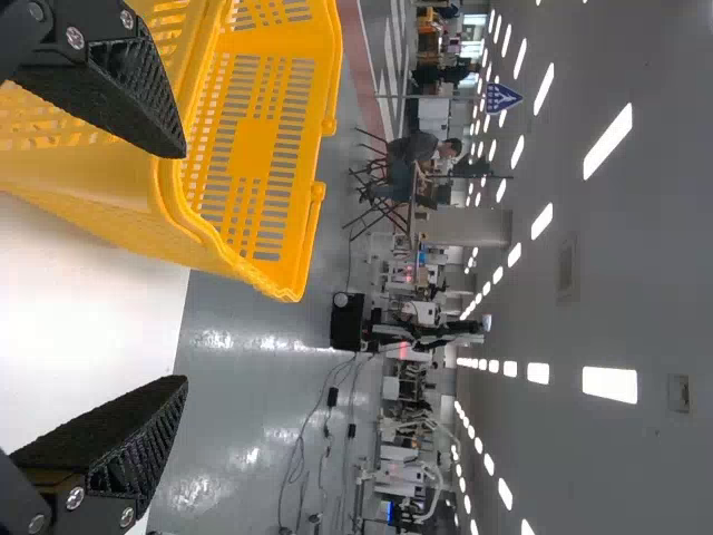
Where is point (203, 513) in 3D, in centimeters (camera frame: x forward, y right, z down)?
(213.9, -77.7, 122.4)

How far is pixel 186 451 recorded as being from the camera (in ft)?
6.408

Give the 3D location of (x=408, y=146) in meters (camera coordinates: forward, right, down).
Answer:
(4.783, 0.509, -1.292)

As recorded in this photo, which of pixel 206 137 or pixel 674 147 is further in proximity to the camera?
pixel 674 147

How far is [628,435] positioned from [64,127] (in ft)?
14.384

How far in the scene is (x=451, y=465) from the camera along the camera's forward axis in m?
9.011

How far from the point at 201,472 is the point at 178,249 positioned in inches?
83.36

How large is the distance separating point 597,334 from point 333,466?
3.234m

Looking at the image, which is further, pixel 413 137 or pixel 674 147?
pixel 413 137

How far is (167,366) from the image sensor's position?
0.571 m

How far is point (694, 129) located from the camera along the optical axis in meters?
2.986

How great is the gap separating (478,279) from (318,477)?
6.063 meters

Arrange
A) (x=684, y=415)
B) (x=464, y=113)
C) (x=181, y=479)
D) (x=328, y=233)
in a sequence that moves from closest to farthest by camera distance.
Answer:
(x=181, y=479) < (x=684, y=415) < (x=328, y=233) < (x=464, y=113)

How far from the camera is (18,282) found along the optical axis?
36.0 cm

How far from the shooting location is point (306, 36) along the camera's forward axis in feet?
1.739

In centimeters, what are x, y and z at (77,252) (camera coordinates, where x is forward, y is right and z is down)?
(41.5, -27.0, -1.2)

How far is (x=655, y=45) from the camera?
359.6cm

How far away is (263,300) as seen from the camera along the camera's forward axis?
106.81 inches

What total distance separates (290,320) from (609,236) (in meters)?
3.184

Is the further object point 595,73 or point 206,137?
point 595,73

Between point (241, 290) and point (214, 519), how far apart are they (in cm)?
119.7

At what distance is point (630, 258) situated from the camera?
12.552 ft

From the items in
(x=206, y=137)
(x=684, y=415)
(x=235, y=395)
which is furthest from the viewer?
(x=684, y=415)
